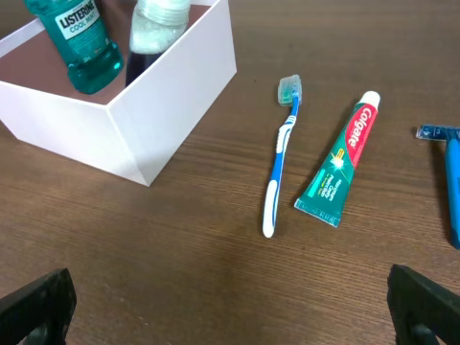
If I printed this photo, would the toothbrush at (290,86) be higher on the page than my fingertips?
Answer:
Yes.
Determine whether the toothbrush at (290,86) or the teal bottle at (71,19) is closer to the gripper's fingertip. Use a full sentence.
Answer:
Of the two candidates, the toothbrush at (290,86) and the teal bottle, the one nearest the TCP is the toothbrush.
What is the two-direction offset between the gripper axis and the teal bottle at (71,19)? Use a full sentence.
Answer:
The in-plane displacement from the gripper axis to the teal bottle at (71,19) amounts to 6.5 inches left and 3.2 inches up.
